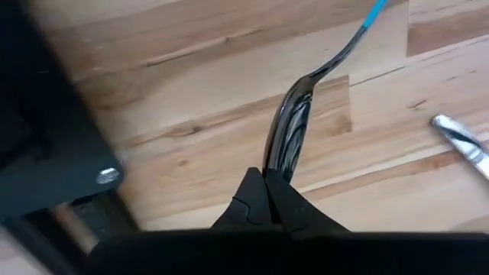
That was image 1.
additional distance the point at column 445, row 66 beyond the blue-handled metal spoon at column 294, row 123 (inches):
2.0
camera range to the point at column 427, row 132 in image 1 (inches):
7.5
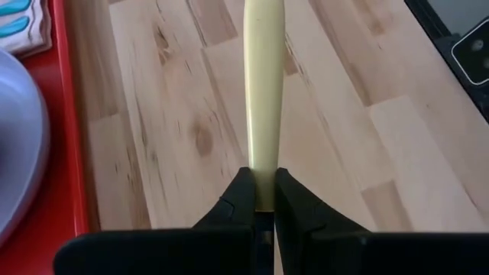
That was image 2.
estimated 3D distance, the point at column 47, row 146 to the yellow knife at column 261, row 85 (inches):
8.4
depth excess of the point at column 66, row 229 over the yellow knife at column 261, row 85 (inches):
4.7
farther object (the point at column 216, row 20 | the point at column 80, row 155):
point at column 216, row 20
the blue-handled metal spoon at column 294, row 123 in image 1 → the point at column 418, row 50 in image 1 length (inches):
4.4
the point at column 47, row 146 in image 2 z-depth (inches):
8.3
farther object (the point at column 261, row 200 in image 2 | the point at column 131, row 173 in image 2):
point at column 131, row 173 in image 2
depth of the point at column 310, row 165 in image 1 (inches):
7.6
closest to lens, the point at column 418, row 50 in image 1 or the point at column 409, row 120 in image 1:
point at column 418, row 50 in image 1
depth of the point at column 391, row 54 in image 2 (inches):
9.7
